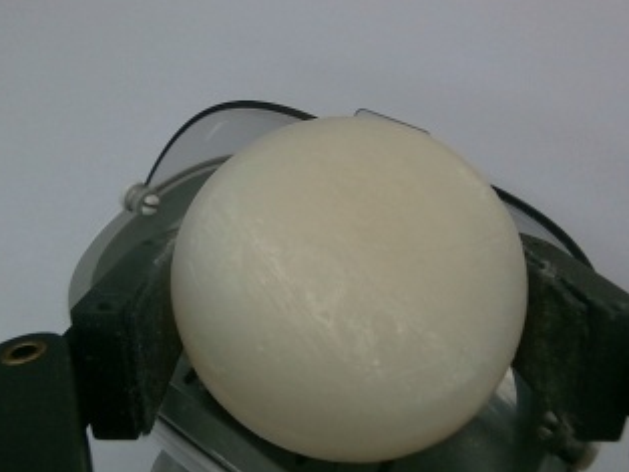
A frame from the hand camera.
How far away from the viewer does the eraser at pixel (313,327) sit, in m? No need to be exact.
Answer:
no eraser in this image
At which pixel can you see a ball, and how far away, in m?
Answer:
(344,286), 0.07 m
Work out how far the spot at (17,266) is from the camera's viewpoint. In m, please. No need to be exact.
Answer:
roughly 0.18 m
